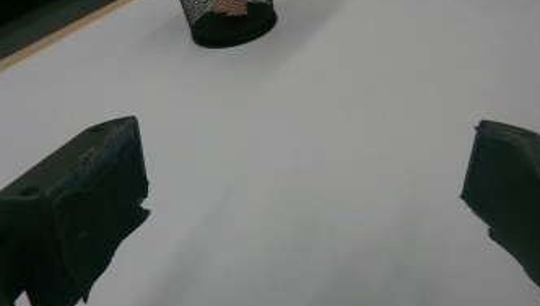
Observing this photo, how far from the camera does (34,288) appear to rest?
0.070m

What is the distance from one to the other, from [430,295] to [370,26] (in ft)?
0.759

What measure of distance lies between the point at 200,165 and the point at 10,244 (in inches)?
5.72

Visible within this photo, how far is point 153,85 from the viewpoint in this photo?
0.290 m

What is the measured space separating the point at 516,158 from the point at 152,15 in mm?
419

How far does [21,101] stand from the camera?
1.031 ft

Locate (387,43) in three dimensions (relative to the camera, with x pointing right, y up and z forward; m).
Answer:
(0.093, 0.086, 0.272)

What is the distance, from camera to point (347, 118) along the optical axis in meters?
0.216

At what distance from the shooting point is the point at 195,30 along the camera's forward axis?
31.9 centimetres

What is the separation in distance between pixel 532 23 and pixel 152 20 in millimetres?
363

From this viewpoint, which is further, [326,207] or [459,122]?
[459,122]

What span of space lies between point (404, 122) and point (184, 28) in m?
0.259

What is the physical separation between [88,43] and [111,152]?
1.193 ft

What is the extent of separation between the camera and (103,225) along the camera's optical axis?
0.257ft

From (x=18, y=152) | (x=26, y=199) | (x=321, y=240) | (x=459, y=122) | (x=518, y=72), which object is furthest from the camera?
(x=18, y=152)

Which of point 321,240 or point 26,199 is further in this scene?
point 321,240

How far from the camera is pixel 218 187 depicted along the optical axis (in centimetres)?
19.4

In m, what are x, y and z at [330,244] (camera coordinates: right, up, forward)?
(0.027, -0.040, 0.155)

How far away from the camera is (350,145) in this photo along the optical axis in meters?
0.198

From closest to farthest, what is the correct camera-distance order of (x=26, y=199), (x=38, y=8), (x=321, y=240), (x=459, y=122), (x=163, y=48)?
(x=26, y=199), (x=321, y=240), (x=459, y=122), (x=163, y=48), (x=38, y=8)

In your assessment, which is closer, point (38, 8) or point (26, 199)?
point (26, 199)

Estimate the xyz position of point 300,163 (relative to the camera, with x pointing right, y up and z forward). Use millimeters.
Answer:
(17, -6, 195)

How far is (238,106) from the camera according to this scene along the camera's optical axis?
0.246 metres
